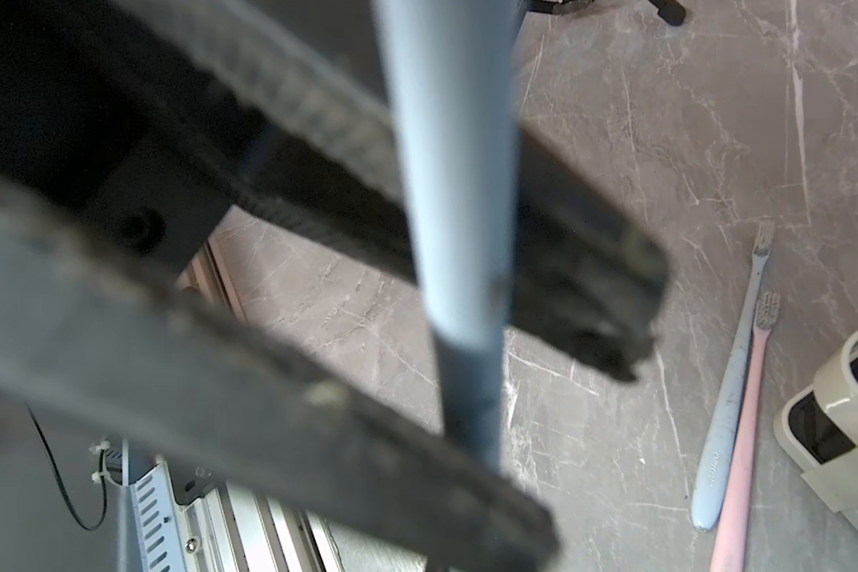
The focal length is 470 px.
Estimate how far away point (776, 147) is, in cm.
33.9
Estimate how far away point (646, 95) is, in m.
0.395
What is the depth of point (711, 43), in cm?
39.4
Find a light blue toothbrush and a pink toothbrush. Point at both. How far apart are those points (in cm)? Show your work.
Light blue toothbrush: pixel (712, 473), depth ≈ 26.7 cm
Pink toothbrush: pixel (731, 537), depth ≈ 25.3 cm
Offset across the image ≈ 2.8 cm
Depth offset = 26.7 - 25.3 = 1.4 cm
Distance = sqrt(offset across the image^2 + depth offset^2) = sqrt(2.8^2 + 1.4^2) = 3.1 cm
